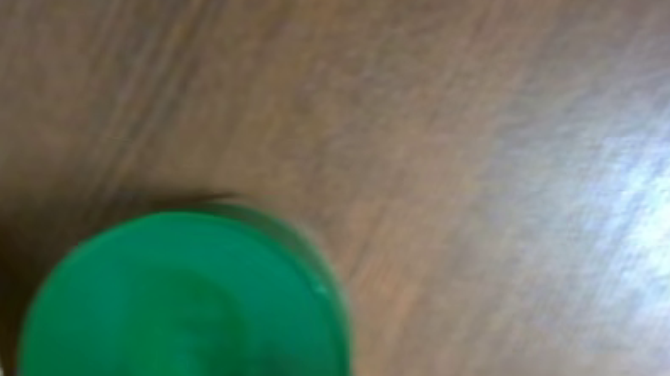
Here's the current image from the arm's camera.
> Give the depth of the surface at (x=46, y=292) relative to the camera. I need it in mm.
101 mm.
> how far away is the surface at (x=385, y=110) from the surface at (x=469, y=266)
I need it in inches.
2 in.
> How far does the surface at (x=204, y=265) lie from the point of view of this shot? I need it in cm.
10 cm.
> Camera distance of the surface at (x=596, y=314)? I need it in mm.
189 mm.
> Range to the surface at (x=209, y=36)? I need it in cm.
18 cm.
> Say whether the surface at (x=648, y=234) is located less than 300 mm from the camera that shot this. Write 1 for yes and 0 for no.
1
